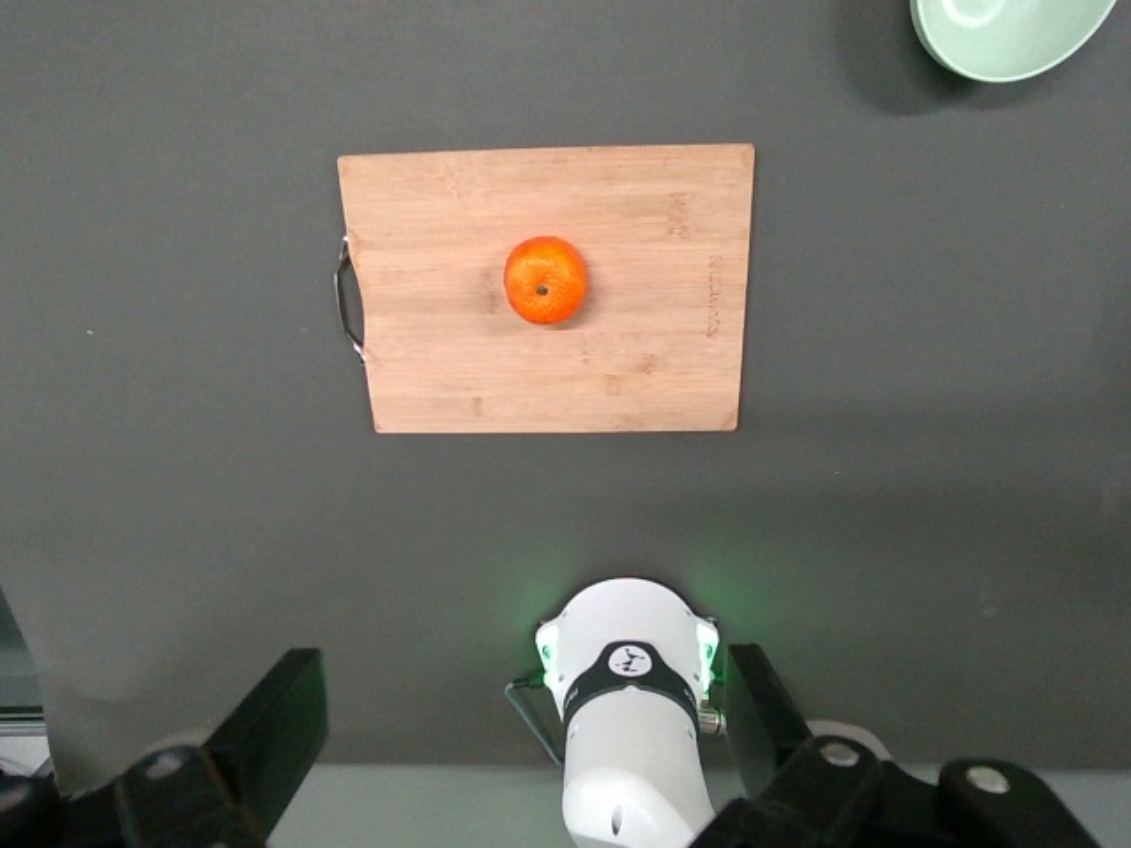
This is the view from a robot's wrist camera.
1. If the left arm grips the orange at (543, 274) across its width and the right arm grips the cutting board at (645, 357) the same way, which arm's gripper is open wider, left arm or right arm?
Right arm
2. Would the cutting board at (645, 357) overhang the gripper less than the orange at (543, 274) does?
No
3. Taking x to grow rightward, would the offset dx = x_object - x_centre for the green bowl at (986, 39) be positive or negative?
Positive
